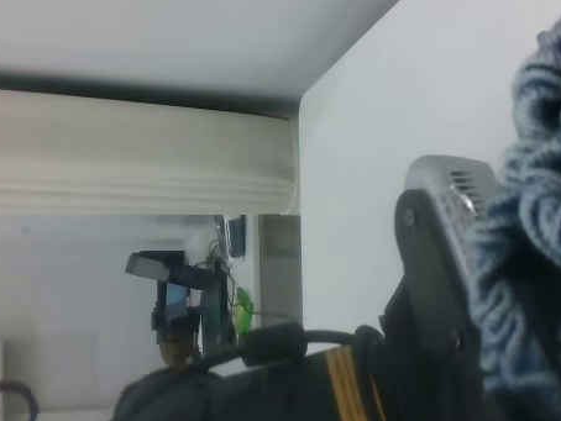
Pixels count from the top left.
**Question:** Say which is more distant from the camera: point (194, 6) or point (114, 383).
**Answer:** Point (114, 383).

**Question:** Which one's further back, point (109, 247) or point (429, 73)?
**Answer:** Point (109, 247).

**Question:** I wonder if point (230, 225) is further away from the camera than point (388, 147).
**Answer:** Yes.

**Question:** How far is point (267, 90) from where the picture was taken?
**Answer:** About 42.8 inches.

